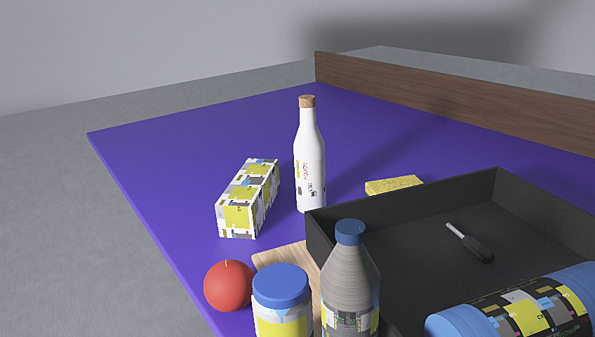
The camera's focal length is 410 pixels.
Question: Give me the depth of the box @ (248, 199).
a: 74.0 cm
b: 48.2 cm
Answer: a

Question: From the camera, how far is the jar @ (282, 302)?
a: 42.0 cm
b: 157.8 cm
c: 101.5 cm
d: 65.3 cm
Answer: a

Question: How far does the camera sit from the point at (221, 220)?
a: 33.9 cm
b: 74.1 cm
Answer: b

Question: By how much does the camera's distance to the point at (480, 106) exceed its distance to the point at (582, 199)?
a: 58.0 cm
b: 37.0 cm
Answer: b

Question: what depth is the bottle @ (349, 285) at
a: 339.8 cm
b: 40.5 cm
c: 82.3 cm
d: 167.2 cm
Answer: b

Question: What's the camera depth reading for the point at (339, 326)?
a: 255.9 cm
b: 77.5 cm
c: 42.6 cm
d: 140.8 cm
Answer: c

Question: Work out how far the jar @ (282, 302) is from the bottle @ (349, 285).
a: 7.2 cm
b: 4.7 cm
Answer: a

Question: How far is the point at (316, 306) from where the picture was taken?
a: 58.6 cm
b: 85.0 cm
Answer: a

